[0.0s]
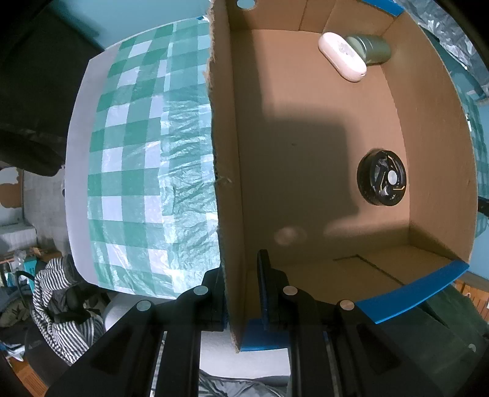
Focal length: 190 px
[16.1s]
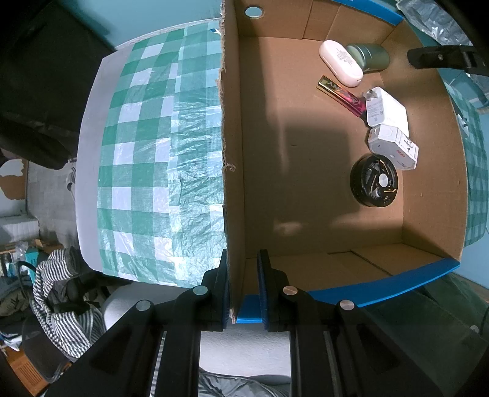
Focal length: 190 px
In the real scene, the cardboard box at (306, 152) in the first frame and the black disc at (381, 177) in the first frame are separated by 81 mm, point to point.
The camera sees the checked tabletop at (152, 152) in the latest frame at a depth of 196 mm.
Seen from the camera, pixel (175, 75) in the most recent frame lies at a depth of 189 mm.
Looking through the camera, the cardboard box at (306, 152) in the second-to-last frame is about 169 mm away.
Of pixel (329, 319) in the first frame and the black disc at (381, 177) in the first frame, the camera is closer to pixel (329, 319) in the first frame.
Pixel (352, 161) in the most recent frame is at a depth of 183 mm.
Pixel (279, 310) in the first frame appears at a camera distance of 74 mm.
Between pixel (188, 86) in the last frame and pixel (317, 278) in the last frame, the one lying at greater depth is pixel (188, 86) in the last frame.
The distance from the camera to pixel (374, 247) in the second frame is 178 mm.
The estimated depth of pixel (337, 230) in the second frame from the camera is 188 mm.
